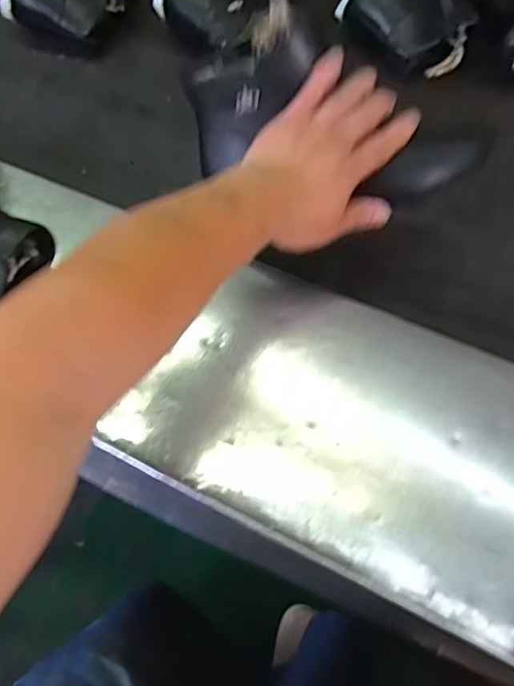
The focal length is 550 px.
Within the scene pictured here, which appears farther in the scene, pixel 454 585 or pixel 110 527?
pixel 110 527

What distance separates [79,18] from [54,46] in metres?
0.06

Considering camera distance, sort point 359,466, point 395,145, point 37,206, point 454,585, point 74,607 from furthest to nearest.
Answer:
point 74,607 > point 37,206 > point 395,145 > point 359,466 > point 454,585

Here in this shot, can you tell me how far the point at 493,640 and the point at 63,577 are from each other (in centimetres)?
83.1

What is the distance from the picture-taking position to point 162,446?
17.20 inches

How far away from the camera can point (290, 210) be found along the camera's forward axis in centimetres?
41.1

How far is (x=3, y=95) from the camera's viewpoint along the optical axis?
0.70 m

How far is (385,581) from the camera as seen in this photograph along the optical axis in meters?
0.38

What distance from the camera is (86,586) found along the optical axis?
963 mm

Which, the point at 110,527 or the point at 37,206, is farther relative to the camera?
the point at 110,527

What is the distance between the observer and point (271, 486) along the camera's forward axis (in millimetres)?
423

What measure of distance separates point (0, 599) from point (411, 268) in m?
0.51

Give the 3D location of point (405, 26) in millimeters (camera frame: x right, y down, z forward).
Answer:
(171, -375, 744)

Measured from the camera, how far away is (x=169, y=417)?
1.472 feet

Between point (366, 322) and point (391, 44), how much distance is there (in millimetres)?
424

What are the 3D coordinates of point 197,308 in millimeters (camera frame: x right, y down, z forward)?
(-39, -19, 349)

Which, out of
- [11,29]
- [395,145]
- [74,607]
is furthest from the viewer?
[74,607]

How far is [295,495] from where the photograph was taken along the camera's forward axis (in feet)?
1.38

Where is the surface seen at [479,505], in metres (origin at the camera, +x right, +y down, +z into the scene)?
(0.161, 0.123, 0.419)

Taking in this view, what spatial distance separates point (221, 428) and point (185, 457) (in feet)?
0.12

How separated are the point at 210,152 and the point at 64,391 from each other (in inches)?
13.18

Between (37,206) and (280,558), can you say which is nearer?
(280,558)

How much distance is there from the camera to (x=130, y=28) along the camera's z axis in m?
0.79
